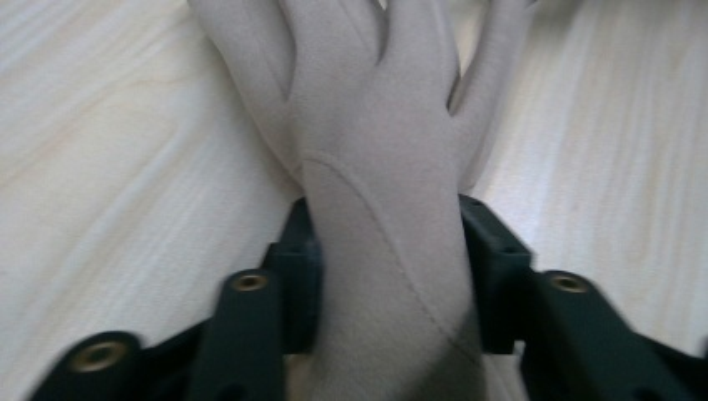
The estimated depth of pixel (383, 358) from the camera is 7.3 cm.
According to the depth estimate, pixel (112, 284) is 10.2 cm from the camera.
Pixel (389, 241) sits 8.0 cm from the camera.
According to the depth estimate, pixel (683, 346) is 11.7 cm from the camera.
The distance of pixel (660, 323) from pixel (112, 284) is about 17.1 cm.
